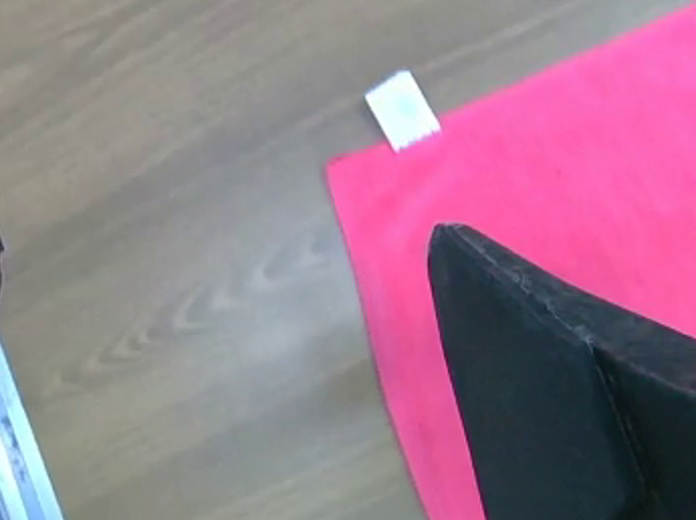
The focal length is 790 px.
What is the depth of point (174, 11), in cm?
43.0
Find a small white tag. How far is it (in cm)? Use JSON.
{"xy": [396, 101], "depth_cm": 39.2}
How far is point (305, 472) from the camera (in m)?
0.367
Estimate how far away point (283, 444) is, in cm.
37.2
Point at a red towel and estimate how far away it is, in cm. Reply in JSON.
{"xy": [688, 170], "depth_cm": 35.9}
